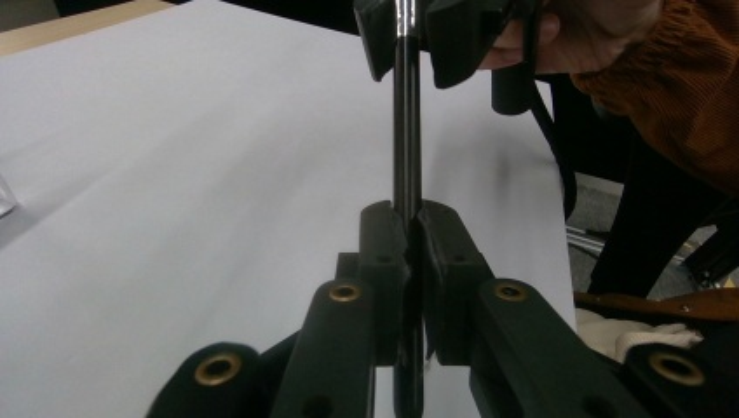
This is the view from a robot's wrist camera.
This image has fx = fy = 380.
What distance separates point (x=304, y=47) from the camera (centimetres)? 45.6 centimetres
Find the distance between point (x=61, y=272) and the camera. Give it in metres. 0.188 metres
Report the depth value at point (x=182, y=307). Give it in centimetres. 18.4 centimetres
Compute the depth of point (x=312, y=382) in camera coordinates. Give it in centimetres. 5.1 centimetres
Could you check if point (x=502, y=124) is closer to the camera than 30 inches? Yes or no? yes
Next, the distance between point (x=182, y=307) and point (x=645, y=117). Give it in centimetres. 31.9 centimetres
